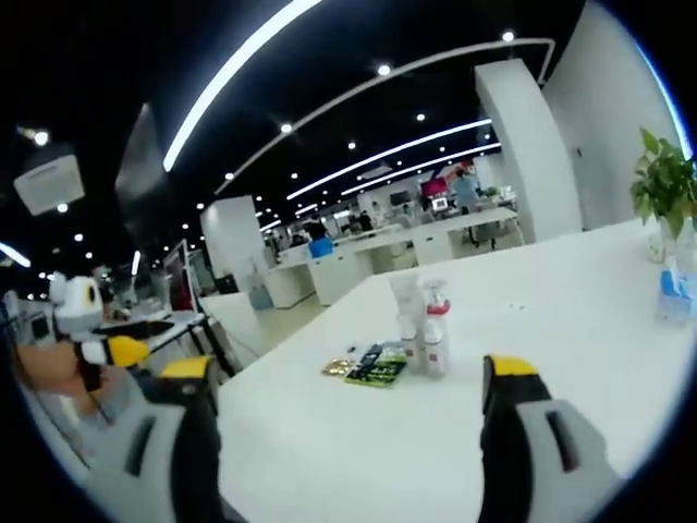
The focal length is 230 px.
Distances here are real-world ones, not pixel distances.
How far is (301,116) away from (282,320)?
2.99 meters

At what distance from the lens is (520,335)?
1.132ft

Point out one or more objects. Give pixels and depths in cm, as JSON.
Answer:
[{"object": "bottles", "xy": [420, 325], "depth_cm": 36.3}, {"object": "green packet", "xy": [378, 365], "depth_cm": 44.0}]

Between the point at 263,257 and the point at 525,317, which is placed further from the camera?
the point at 263,257

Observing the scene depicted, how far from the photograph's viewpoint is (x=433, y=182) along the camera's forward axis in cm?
460.8

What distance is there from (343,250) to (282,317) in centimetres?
142.9

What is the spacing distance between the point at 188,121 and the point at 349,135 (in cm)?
294.8

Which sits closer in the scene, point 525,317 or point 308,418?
point 308,418

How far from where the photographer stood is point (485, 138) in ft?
14.22

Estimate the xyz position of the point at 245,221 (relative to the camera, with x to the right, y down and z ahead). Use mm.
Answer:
(-2266, -810, 4553)

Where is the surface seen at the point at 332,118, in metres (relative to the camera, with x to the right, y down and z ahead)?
(-0.270, -2.205, 3.083)

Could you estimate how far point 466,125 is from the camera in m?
3.75

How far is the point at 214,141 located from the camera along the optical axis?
8.114ft

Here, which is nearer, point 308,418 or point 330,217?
point 308,418

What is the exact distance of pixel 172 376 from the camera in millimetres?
63

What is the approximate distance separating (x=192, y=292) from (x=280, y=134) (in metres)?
3.10

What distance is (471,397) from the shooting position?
267mm

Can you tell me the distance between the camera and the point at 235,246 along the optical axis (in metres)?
4.28
